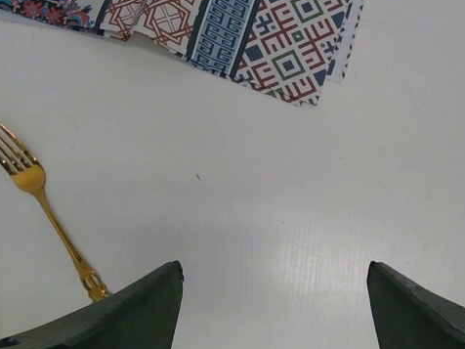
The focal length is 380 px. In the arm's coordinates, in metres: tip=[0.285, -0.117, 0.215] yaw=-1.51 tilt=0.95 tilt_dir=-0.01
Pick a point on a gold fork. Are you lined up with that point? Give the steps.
Gold fork: at (31, 181)
Going straight down, the gripper lands at: (255, 259)
Error right in the image ≈ -0.197 m
Error up in the image ≈ 0.068 m
Image right, in the arm's axes = (cos(yaw), sin(yaw)) = (cos(-1.51), sin(-1.51)) = (0.061, -0.998)
Image up, in the arm's axes = (-sin(yaw), cos(yaw)) = (0.998, 0.061)
Move = error right * image right + error up * image up = -0.197 * (0.061, -0.998) + 0.068 * (0.998, 0.061) = (0.056, 0.201) m
Goal = tip + move = (0.285, -0.117) + (0.056, 0.201) = (0.341, 0.084) m
Length of the move = sqrt(0.056^2 + 0.201^2) = 0.209 m
Lined up (within 0.02 m)? 0.209 >= 0.02, so no
